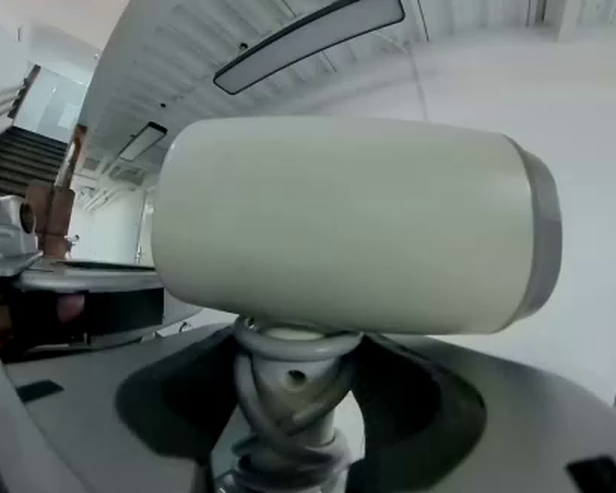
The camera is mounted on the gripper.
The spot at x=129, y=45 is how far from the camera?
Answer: about 99.7 cm
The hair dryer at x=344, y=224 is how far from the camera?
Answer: about 5.3 cm
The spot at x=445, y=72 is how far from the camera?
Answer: about 104.6 cm
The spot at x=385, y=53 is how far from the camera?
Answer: about 125.3 cm
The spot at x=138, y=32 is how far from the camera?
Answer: about 90.9 cm
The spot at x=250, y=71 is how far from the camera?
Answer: about 111.3 cm
